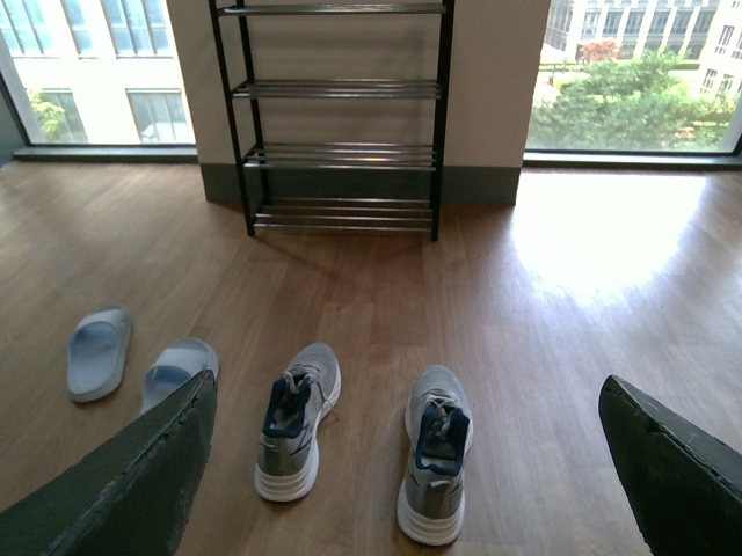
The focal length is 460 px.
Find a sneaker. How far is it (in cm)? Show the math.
Location: (438, 414)
Edge pixels: (410, 453), (464, 457)
Size in pixels = sqrt((464 - 410)^2 + (457 - 453)^2) = 54 px
Actual size: about 6.7 cm
Distance = focal length * actual size / size in pixels = 460 * 6.7 / 54 = 57.1 cm
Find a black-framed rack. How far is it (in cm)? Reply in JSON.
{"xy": [431, 89], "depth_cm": 118.9}
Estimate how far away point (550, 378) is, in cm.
79.5
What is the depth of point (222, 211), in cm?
138.5
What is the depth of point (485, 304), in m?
0.978
